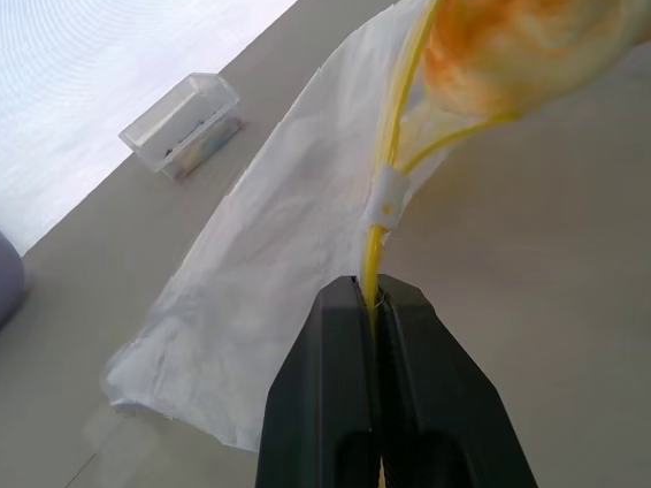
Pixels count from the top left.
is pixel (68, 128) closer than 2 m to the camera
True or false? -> True.
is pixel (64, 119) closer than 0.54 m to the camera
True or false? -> False.
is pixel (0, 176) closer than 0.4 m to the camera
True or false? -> False.
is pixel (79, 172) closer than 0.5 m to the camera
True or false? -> False.
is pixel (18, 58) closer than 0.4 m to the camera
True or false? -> False.
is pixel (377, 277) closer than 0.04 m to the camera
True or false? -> False.
